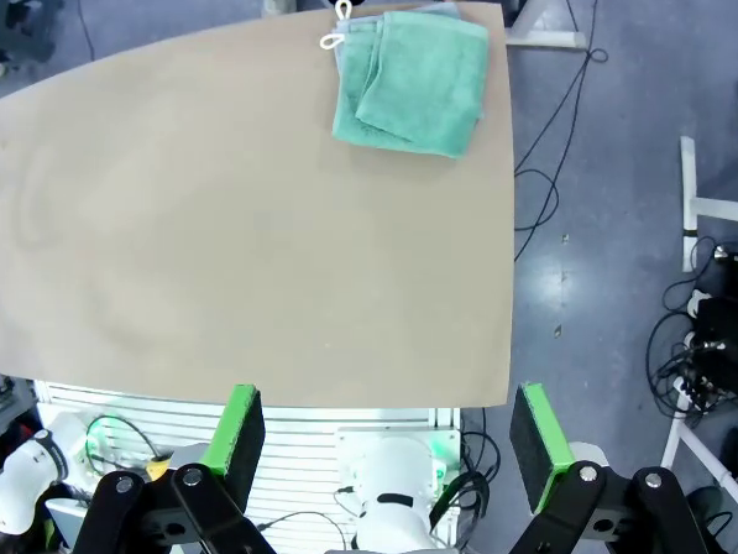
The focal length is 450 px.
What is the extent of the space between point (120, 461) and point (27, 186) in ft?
2.237

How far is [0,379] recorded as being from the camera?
5.340ft

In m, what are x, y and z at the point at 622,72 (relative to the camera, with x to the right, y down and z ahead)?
(0.903, -0.733, 1.306)

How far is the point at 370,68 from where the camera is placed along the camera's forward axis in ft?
1.801

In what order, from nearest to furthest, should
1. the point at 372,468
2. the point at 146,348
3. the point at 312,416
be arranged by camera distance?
the point at 146,348 < the point at 372,468 < the point at 312,416

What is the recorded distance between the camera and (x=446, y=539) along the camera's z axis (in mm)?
881

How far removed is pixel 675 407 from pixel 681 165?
969mm

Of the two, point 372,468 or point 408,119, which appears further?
point 372,468

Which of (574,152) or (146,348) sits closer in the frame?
(146,348)

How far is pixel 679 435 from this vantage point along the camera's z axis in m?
1.449

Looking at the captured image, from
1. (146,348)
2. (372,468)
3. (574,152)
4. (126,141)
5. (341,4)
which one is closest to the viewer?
(341,4)

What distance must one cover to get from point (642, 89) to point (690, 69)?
0.873 feet

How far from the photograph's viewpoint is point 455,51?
1.721ft

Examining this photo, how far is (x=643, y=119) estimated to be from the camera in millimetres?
1330

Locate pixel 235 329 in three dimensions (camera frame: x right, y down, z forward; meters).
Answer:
(-0.207, 0.081, 0.672)

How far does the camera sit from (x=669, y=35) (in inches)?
48.97

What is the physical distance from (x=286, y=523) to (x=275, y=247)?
0.666 metres

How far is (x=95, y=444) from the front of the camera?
2.964ft

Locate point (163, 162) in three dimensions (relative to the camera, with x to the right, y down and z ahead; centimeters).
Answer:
(-31.9, -17.8, 63.4)

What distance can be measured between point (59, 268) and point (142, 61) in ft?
1.316

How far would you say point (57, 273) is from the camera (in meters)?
0.695

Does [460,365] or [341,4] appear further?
[460,365]

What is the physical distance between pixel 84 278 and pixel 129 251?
12.1 centimetres
